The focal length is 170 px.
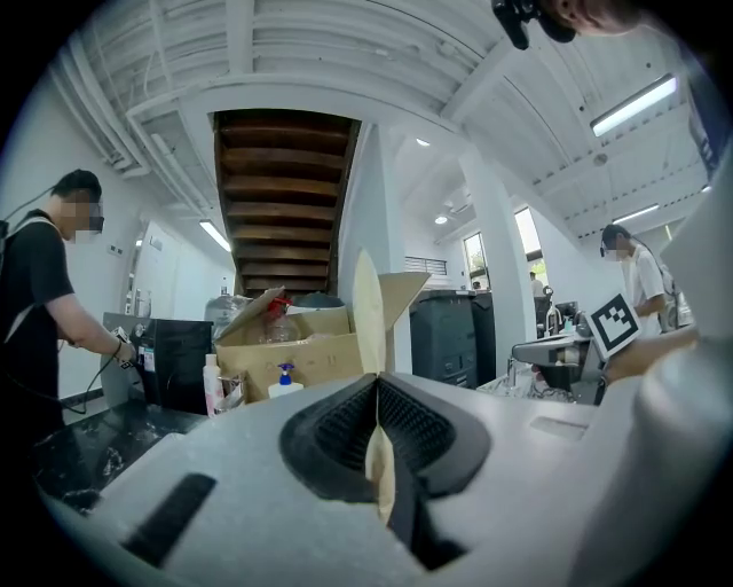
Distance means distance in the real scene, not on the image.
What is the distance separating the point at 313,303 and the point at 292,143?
142.7 cm

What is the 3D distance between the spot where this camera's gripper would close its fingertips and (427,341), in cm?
98.8

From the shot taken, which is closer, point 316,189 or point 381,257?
point 381,257

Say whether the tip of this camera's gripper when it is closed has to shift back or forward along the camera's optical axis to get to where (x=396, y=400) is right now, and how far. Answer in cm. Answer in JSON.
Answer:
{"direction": "back", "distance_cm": 2.3}

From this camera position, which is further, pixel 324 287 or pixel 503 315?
pixel 324 287

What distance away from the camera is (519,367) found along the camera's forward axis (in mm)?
768

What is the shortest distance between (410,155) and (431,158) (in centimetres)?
52.4

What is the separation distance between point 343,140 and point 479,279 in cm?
598.8

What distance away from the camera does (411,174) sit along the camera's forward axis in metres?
3.94

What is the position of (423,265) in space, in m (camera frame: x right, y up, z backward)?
(1.844, 0.900, -5.885)

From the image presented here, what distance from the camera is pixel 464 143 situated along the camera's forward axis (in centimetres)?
114.5

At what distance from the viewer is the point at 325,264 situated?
2.24 meters

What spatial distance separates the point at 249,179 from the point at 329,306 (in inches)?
57.16

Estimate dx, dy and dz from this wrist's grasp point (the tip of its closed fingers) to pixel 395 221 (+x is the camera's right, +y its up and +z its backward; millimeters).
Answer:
(133, 443, -818)

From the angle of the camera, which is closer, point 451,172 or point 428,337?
point 428,337

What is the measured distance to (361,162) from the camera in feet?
4.79

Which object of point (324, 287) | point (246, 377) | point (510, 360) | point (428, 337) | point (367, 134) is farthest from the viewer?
point (324, 287)

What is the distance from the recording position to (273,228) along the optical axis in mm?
1721

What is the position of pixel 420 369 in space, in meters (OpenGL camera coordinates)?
(0.312, -0.490, -0.997)

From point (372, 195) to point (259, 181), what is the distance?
44.98 inches

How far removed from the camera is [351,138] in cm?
118.7

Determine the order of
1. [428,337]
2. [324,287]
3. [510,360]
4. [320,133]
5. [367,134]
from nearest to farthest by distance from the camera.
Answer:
[510,360]
[428,337]
[320,133]
[367,134]
[324,287]

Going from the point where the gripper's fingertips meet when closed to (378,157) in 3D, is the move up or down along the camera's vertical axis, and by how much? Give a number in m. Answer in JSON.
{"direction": "up", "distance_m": 0.992}

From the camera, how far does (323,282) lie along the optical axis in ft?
7.96

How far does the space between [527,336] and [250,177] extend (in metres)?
2.61

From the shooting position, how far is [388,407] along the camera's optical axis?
0.09m

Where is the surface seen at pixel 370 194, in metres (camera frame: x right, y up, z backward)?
(-0.001, 0.724, -1.193)
